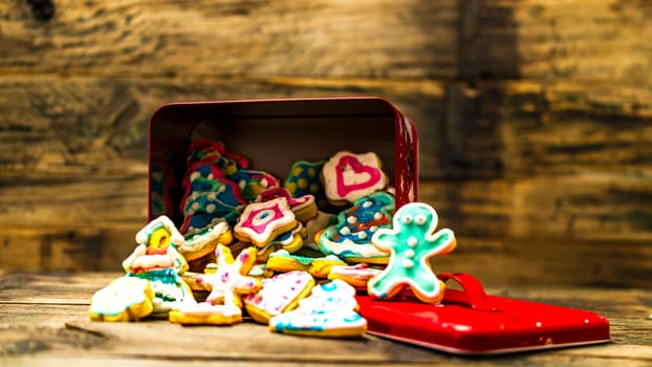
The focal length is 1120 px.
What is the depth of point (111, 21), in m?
1.419
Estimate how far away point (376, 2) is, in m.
1.395
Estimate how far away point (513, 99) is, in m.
1.378
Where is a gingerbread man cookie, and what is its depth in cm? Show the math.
Location: (411, 254)
Endpoints: (392, 296), (425, 203)
Size in pixels = √((425 - 392)² + (296 - 203)²) = 99 px
Physical size ≈ 8.0 cm
Distance = focal length × physical size / size in pixels = 1120 × 8.0 / 99 = 90.5 cm
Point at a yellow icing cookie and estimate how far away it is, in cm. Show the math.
Location: (303, 263)
Endpoints: (267, 260), (345, 264)
Size in pixels = √((345 - 267)² + (264 - 260)²) = 78 px
Physical size ≈ 6.6 cm
Distance = focal length × physical size / size in pixels = 1120 × 6.6 / 78 = 94.8 cm
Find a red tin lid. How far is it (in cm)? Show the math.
Location: (481, 322)
Endpoints: (360, 311), (607, 328)
Size in pixels = √((607 - 360)² + (328 - 311)²) = 248 px
Physical size ≈ 18.6 cm
Distance = focal length × physical size / size in pixels = 1120 × 18.6 / 248 = 84.0 cm
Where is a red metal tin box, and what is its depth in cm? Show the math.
Location: (279, 139)
Endpoints: (149, 146), (415, 133)
Size in pixels = √((415 - 149)² + (146 - 133)²) = 266 px
Physical size ≈ 26.5 cm
Distance = focal length × physical size / size in pixels = 1120 × 26.5 / 266 = 111.6 cm
